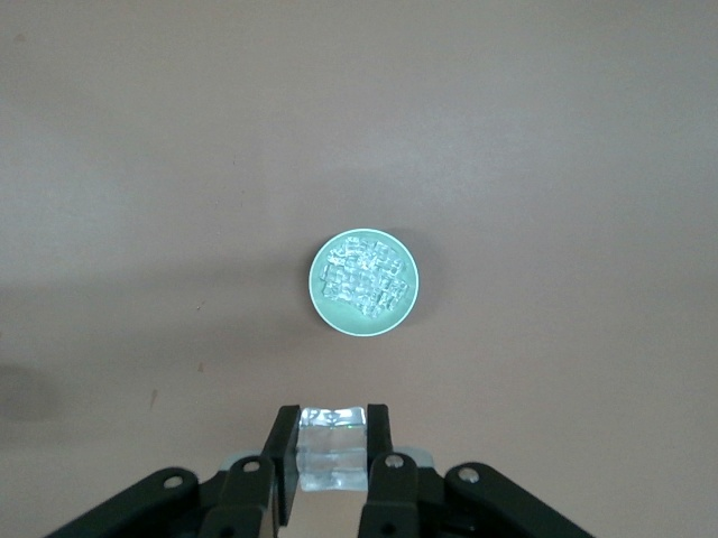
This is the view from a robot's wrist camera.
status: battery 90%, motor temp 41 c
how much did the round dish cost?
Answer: i can't tell its price from a photo.
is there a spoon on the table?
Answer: no, there's no spoon.
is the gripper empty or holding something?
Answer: it's holding a clear, see-through block between its fingers.
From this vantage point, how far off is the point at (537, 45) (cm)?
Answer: 54.3 cm
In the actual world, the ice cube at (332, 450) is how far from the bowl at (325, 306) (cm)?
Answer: 42.1 cm
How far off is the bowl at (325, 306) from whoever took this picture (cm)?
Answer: 55.6 cm
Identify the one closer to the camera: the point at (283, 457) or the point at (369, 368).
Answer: the point at (283, 457)
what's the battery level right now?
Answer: the battery is at 90%.
